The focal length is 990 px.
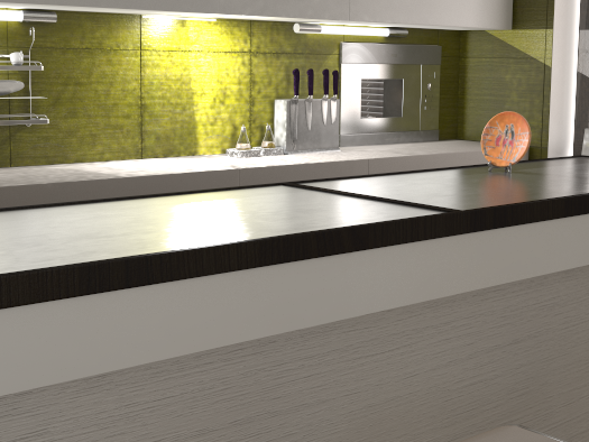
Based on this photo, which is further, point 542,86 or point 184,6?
point 542,86

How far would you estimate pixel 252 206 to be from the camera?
235 cm

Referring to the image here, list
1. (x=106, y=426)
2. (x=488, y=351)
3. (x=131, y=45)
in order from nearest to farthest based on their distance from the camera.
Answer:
(x=106, y=426) < (x=488, y=351) < (x=131, y=45)

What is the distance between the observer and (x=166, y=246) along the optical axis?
73.2 inches

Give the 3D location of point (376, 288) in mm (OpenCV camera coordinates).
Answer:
(177, 146, 2140)

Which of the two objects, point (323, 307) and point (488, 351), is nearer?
point (323, 307)

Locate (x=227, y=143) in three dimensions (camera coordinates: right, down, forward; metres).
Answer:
(-0.27, -0.32, 4.08)

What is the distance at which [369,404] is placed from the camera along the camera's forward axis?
247 centimetres

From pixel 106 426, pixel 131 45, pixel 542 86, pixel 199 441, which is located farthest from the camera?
pixel 542 86

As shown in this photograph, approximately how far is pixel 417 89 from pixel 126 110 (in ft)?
5.21

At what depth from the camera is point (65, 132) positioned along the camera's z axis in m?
3.62

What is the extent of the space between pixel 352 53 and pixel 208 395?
260cm

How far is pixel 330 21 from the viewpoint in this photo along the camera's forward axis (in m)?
4.11

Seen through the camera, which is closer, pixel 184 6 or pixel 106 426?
pixel 106 426

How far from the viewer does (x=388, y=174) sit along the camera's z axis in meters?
3.04

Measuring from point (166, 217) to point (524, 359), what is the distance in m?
1.24

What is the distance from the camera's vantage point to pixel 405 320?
8.26 feet

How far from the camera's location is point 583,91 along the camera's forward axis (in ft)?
15.0

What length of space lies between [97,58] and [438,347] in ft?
5.81

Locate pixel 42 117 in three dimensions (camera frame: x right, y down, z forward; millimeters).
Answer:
(-889, -367, 3550)

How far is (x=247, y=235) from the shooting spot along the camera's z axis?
1984mm

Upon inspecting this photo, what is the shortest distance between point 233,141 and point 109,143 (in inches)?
22.6

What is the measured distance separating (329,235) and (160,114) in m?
1.98
